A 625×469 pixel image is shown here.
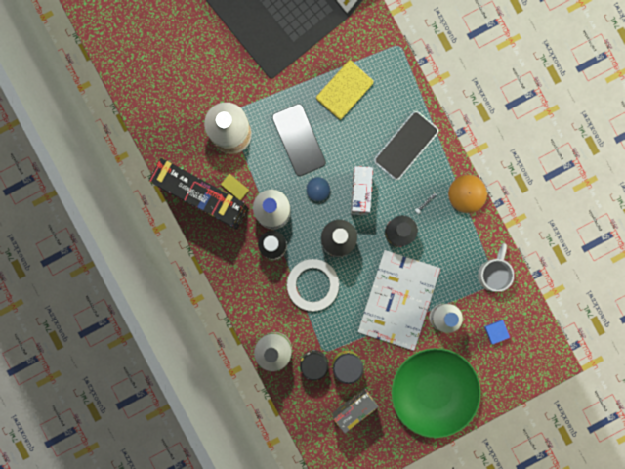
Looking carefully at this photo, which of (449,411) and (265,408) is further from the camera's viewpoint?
(265,408)

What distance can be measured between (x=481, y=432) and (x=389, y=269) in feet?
3.476

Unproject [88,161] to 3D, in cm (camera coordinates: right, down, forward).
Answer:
(-50.5, -16.4, 376.0)

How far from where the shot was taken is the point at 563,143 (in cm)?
457.3

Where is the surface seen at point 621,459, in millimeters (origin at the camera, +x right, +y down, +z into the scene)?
(842, 613, 4547)

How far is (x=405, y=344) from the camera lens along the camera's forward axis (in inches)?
143.24

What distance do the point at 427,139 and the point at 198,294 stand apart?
3.709 feet

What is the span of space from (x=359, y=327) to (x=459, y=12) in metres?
1.282

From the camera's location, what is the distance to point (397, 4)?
15.042 ft

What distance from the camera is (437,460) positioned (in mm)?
4547

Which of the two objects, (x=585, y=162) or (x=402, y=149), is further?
(x=585, y=162)

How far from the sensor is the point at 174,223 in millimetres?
4567

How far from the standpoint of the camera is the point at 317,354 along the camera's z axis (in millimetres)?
3532

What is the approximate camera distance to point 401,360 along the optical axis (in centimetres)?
364.7

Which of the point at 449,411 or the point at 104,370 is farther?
the point at 104,370

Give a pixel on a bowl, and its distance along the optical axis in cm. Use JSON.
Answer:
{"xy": [436, 393], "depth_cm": 364.1}

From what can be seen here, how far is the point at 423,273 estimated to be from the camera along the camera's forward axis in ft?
11.952

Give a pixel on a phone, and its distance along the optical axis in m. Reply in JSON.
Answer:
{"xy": [299, 140], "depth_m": 3.653}

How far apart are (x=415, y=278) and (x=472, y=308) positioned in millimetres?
140
